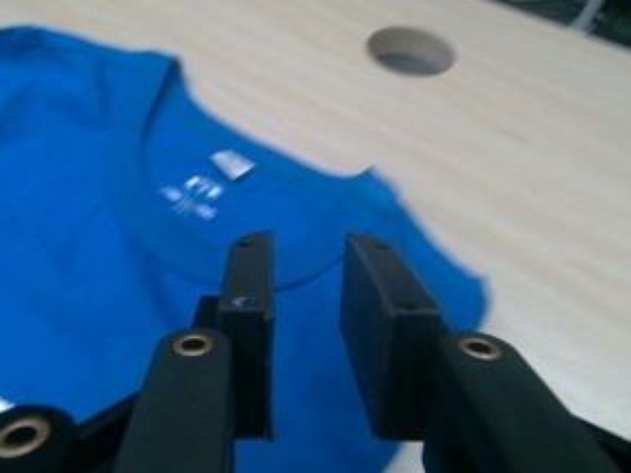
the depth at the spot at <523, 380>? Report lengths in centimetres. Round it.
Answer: 6 cm, roughly.
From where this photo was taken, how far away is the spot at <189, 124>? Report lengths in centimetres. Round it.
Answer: Roughly 22 cm from the viewpoint.
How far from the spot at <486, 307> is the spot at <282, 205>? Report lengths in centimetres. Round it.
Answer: My estimate is 9 cm.
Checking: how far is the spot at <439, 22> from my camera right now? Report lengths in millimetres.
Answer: The depth is 295 mm.
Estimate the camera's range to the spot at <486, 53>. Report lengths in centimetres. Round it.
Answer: 28 cm, roughly.
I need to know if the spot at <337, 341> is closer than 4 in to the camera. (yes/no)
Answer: No
